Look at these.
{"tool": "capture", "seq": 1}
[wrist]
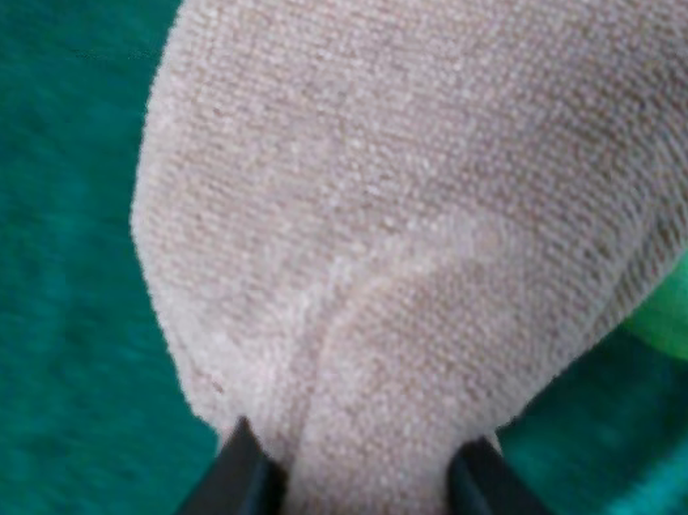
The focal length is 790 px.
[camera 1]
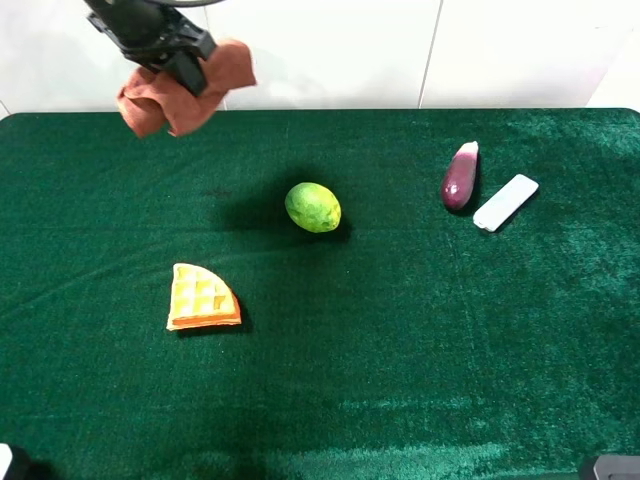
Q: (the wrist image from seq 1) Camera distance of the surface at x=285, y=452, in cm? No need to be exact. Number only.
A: 10
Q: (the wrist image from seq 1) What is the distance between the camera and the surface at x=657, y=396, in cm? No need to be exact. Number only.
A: 32
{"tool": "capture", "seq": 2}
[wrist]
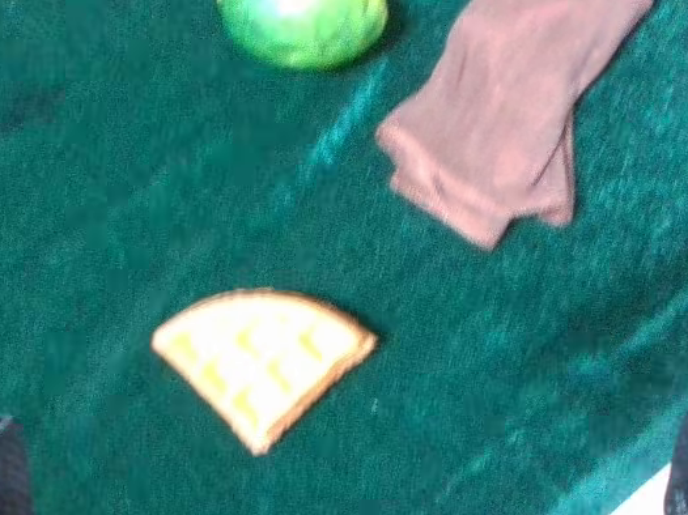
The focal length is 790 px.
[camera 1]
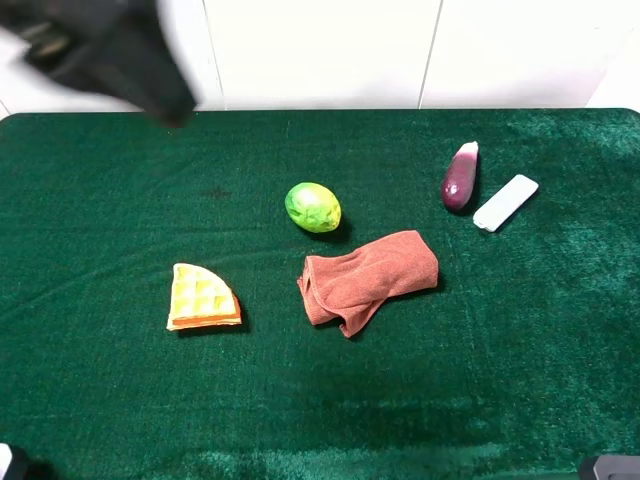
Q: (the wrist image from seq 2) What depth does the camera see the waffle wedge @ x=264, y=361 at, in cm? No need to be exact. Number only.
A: 41
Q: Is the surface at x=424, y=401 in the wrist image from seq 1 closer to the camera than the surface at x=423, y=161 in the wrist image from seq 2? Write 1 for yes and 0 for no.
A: 1
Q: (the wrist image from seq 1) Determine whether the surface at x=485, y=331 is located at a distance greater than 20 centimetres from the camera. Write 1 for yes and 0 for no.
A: 0
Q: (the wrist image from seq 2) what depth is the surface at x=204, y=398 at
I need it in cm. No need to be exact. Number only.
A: 43
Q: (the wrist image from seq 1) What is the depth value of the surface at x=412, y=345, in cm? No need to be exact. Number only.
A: 10
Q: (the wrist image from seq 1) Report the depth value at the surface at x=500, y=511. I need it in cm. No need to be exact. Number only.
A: 10
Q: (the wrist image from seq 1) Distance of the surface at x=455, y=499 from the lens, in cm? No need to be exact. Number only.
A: 11
